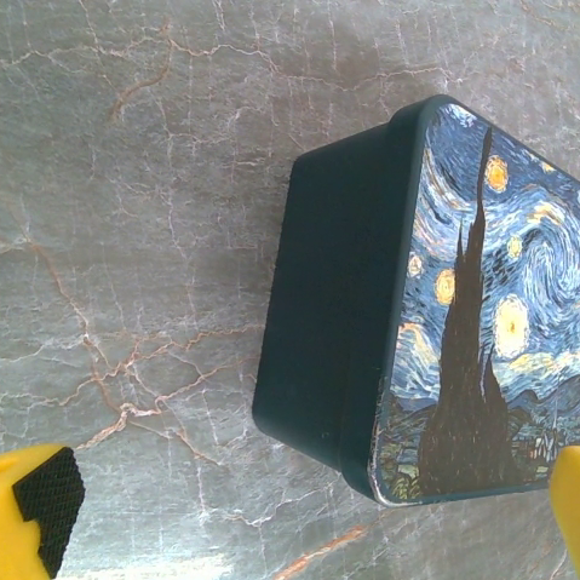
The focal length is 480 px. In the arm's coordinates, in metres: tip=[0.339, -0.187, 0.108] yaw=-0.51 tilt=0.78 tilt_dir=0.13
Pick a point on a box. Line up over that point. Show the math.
Box: pixel (495, 314)
Spot straight below the gripper: (148, 388)
Offset right in the image ≈ 0.095 m
Offset up in the image ≈ 0.025 m
Image right, in the arm's axes = (cos(yaw), sin(yaw)) = (cos(-0.51), sin(-0.51)) = (0.873, -0.488)
Image up, in the arm's axes = (-sin(yaw), cos(yaw)) = (0.488, 0.873)
Move = offset right × image right + offset up × image up = 0.095 × (0.873, -0.488) + 0.025 × (0.488, 0.873) = (0.095, -0.025) m
New position = tip + move = (0.339, -0.187) + (0.095, -0.025) = (0.434, -0.212) m
Length of the move = √(0.095² + (-0.025)²) = 0.098 m
Lined up to begin with (within 0.02 m)? 0.098 ≥ 0.02, so no
